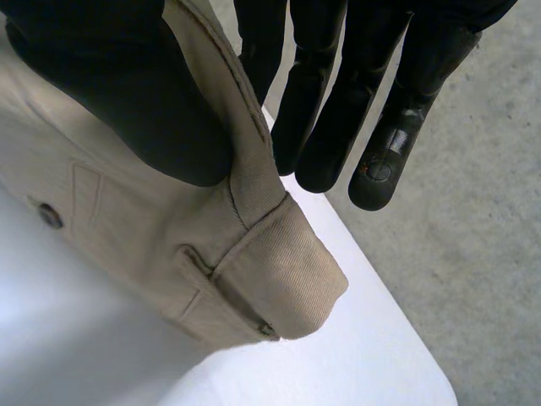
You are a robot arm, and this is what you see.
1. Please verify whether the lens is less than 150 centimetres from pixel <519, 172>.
yes
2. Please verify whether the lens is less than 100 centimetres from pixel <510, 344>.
yes
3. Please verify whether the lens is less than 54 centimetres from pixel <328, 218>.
no
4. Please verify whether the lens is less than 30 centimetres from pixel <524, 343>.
no
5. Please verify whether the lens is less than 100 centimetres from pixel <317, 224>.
yes
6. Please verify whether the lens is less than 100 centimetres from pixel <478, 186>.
yes
